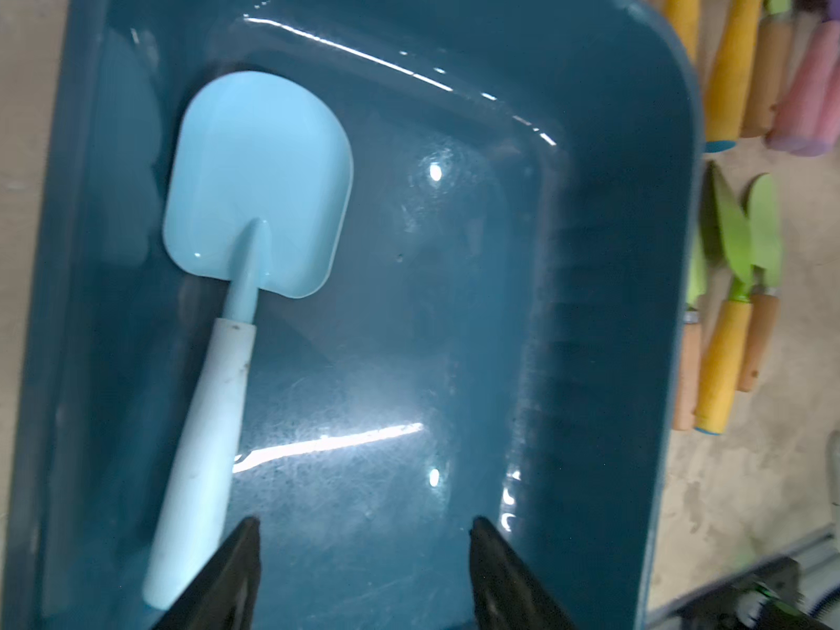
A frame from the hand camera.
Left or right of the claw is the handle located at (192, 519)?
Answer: left
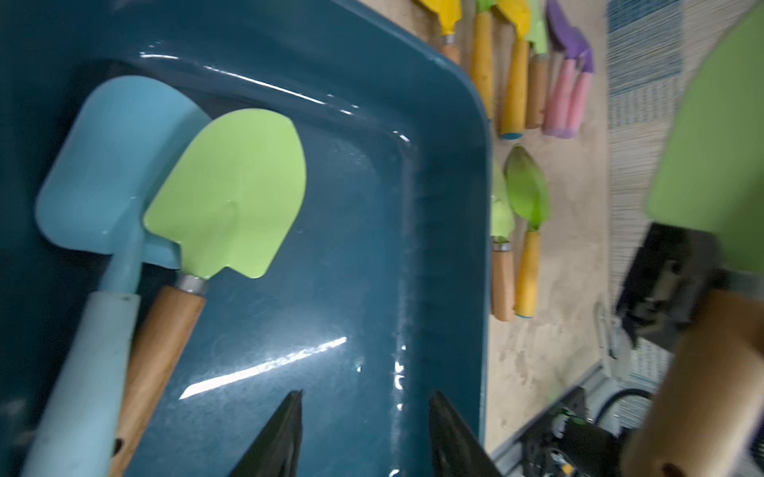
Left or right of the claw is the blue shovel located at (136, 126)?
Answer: left
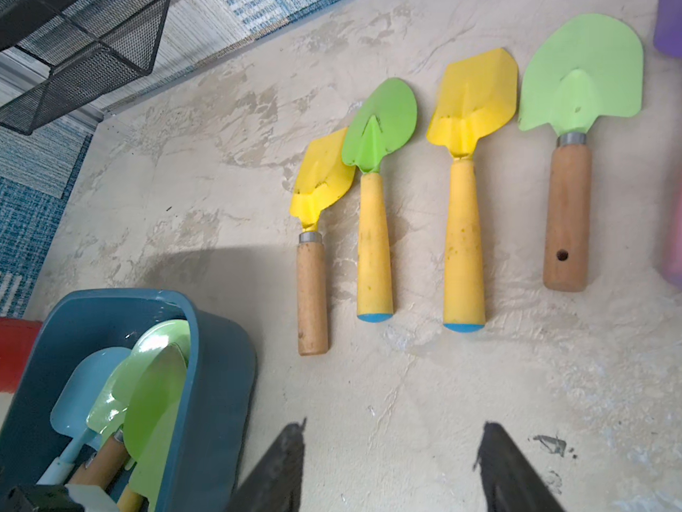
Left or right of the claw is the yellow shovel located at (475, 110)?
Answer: right
